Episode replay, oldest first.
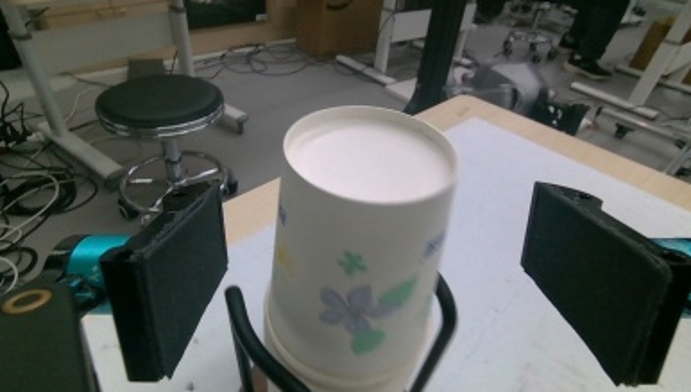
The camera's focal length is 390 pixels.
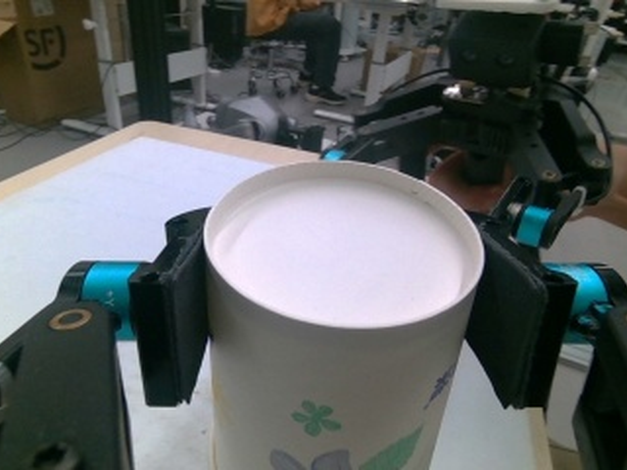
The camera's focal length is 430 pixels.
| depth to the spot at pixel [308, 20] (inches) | 111 |
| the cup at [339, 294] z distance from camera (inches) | 3 |
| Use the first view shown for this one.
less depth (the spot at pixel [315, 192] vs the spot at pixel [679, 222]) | spot at pixel [315, 192] |
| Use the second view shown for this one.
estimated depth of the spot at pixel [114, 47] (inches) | 80 |
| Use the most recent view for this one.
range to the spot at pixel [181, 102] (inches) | 103 |
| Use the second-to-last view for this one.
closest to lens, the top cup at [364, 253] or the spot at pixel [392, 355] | top cup at [364, 253] |
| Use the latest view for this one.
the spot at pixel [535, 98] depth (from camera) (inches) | 9 |
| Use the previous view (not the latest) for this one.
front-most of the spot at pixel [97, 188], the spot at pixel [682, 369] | spot at pixel [682, 369] |
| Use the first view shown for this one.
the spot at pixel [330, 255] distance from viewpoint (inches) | 4 |
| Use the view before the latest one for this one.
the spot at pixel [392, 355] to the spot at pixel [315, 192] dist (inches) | 3 |
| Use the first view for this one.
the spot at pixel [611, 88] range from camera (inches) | 100 |
